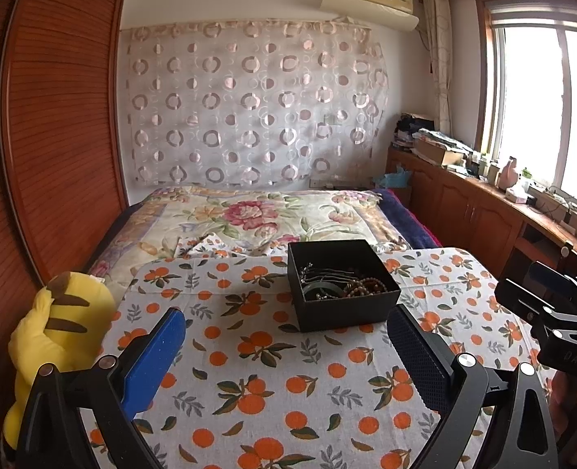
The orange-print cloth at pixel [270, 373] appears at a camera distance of 24.9 cm.
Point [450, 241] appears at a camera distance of 148.4 cm.
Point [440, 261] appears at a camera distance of 44.5 cm.
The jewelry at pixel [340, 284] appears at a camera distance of 35.8 cm.
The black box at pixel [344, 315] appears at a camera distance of 29.4 cm.
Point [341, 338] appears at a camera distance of 29.4 cm.
